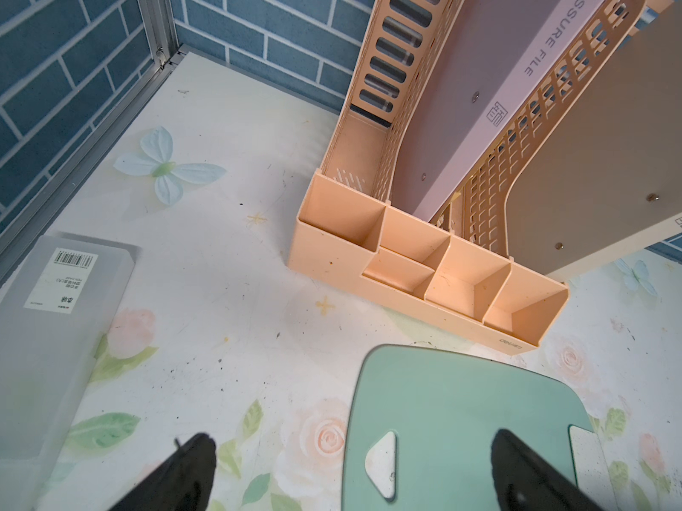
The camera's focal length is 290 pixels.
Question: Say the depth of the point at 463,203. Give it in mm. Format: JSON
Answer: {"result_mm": 488}

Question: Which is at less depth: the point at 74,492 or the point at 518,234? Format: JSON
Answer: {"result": "point at 74,492"}

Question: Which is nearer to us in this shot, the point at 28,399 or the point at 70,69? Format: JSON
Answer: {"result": "point at 28,399"}

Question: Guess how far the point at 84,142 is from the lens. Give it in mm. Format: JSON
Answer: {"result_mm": 423}

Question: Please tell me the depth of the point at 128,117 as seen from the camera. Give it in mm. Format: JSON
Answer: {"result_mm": 434}

